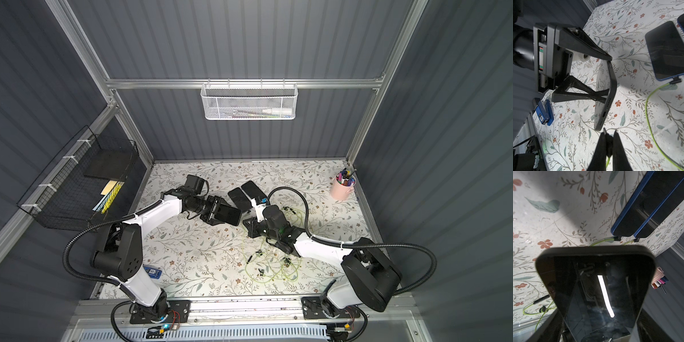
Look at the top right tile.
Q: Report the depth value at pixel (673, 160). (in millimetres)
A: That's 141 millimetres.
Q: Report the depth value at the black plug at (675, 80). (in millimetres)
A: That's 172 millimetres.
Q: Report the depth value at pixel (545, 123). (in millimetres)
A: That's 441 millimetres.
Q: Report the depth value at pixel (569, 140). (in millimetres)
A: That's 313 millimetres.
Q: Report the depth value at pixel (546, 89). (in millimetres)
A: That's 171 millimetres.
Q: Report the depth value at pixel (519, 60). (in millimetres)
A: That's 148 millimetres.
